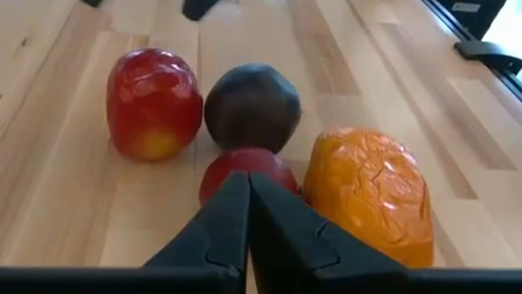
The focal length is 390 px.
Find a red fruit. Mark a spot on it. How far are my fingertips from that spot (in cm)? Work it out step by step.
Where the fingertips would meet: pixel (252, 189), depth ≈ 11.0 cm
Red fruit: pixel (154, 96), depth ≈ 21.1 cm
Forward = object depth - fingertip depth = 21.1 - 11.0 = 10.1 cm
Right of the fingertips ≈ -4.4 cm
Down from the fingertips ≈ -3.2 cm
Straight-line distance = √(forward² + right² + down²) = √(10.1² + (-4.4)² + (-3.2)²) = 11.5 cm
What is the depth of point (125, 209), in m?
0.211
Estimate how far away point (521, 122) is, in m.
0.305
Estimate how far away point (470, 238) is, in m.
0.217
